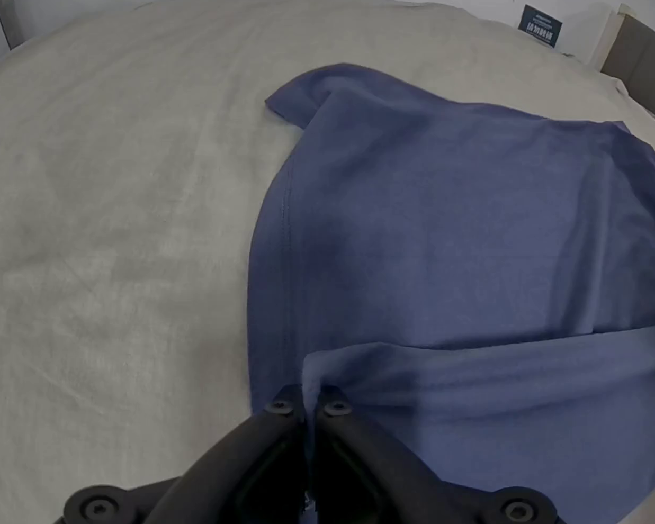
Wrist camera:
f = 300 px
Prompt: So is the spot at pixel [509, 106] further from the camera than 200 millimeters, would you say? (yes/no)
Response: Yes.

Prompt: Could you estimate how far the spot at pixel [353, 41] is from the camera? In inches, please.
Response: Around 12.0 inches.

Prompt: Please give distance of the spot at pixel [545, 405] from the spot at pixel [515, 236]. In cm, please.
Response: Around 9.9 centimeters.

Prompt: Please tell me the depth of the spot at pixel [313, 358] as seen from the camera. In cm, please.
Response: Around 11.5 centimeters.

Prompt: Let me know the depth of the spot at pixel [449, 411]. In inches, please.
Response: Around 4.4 inches.

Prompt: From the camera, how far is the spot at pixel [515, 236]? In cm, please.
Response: Around 16.2 centimeters.

